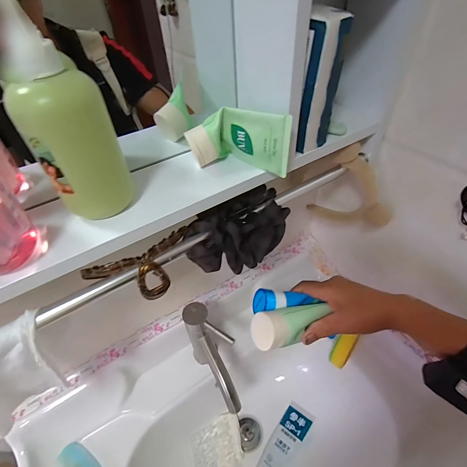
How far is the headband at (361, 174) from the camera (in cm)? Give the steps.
Edge pixels: (306, 208), (389, 208)
Physical span ≈ 14.0 cm
Span in the image = 389 − 306 = 83 px
Focal length ≈ 290 px
Distance = focal length × physical span ÷ span in the image = 290 × 14.0 ÷ 83 = 48.9 cm
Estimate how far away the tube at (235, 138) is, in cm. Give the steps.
Edge pixels: (184, 133), (289, 146)
Physical span ≈ 12.1 cm
Span in the image = √((289 − 184)² + (146 − 133)²) = 106 px
Distance = focal length × physical span ÷ span in the image = 290 × 12.1 ÷ 106 = 33.1 cm
